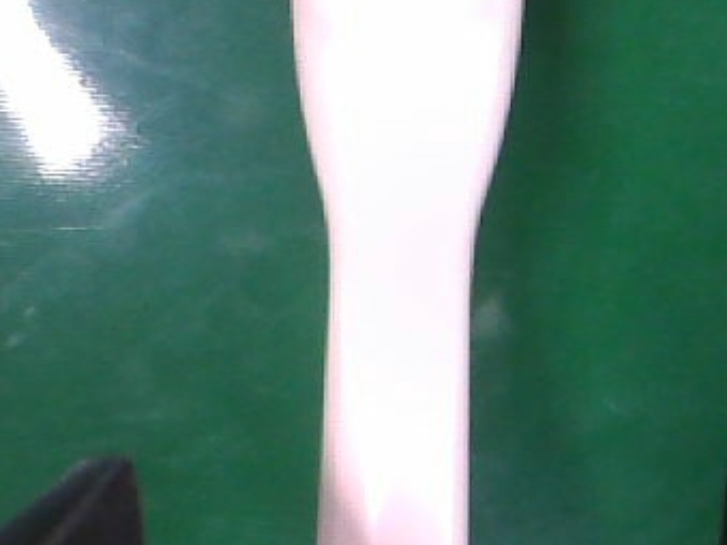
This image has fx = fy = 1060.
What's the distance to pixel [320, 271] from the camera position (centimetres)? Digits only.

23.5

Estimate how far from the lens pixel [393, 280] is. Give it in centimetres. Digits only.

17.4

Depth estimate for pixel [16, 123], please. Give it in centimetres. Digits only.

23.0

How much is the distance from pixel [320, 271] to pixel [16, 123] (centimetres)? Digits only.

7.1

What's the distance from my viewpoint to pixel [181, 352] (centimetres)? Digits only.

23.7

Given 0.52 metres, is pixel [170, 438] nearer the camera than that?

yes

